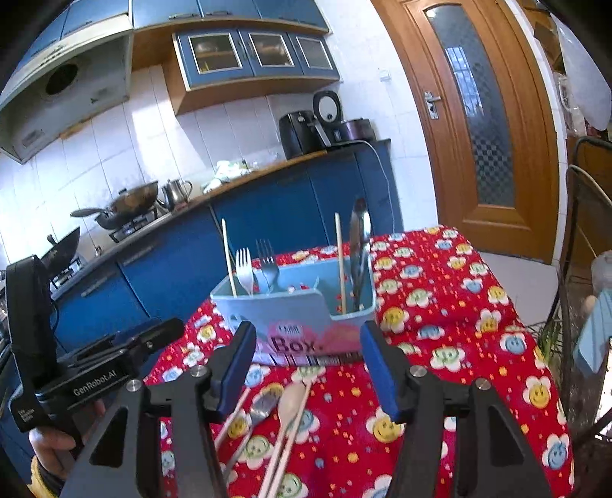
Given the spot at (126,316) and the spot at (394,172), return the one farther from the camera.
It would be the spot at (394,172).
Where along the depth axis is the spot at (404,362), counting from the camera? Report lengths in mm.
It's roughly 83 mm from the lens.
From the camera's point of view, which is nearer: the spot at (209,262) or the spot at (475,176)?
The spot at (209,262) is in front.
